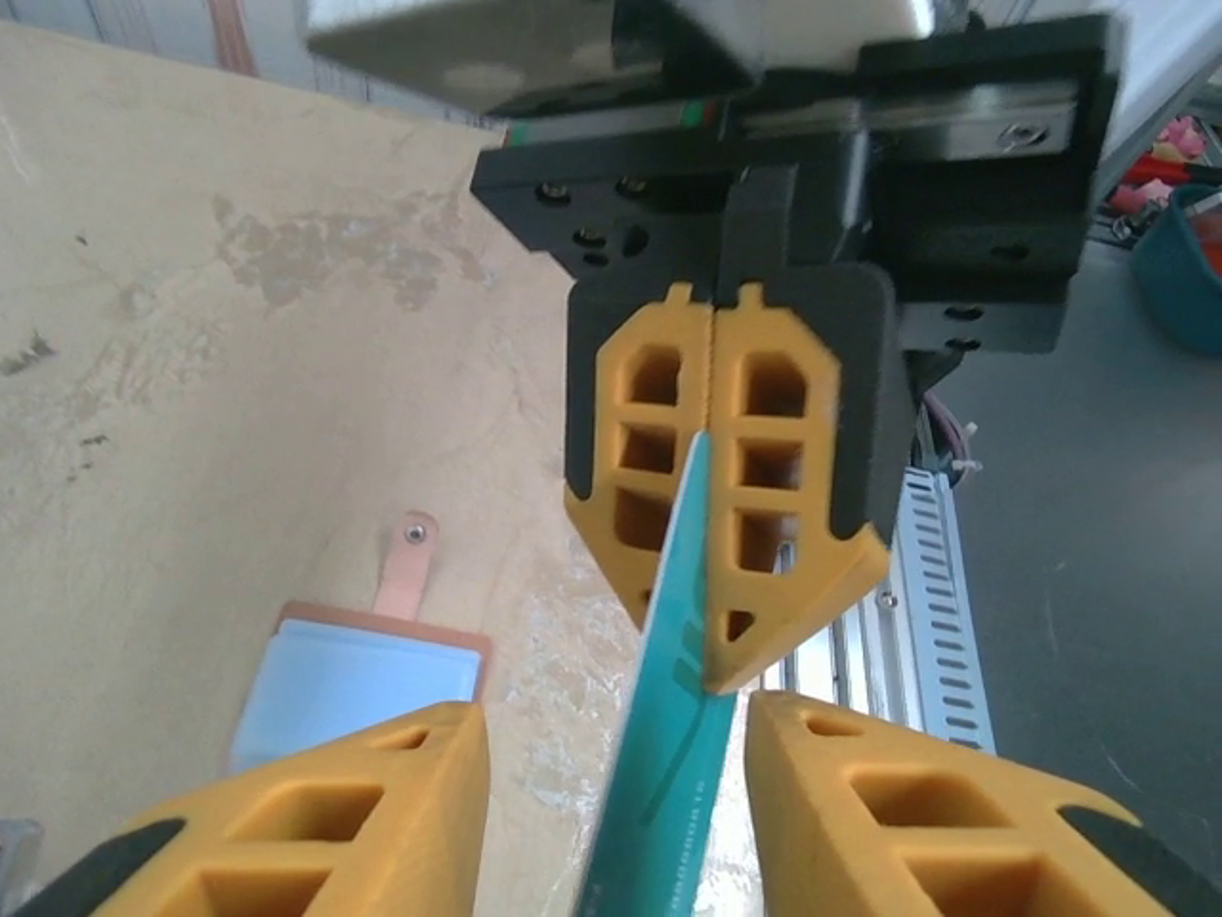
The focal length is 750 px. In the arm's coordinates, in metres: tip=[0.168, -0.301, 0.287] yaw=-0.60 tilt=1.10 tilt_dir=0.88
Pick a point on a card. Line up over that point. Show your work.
Card: pixel (669, 765)
Spot straight below the gripper: (602, 737)
Error right in the picture ≈ 0.013 m
Error up in the picture ≈ 0.000 m
Picture right, in the arm's axes = (cos(yaw), sin(yaw)) = (cos(-0.60), sin(-0.60)) = (0.825, -0.565)
Picture up, in the arm's axes = (-sin(yaw), cos(yaw)) = (0.565, 0.825)
Move = error right × picture right + error up × picture up = 0.013 × (0.825, -0.565) + 0.000 × (0.565, 0.825) = (0.011, -0.007) m
Target = tip + move = (0.168, -0.301) + (0.011, -0.007) = (0.179, -0.308) m
Distance to move = √(0.011² + (-0.007)²) = 0.013 m
Lined up to begin with (within 0.02 m)? 0.013 < 0.02, so yes
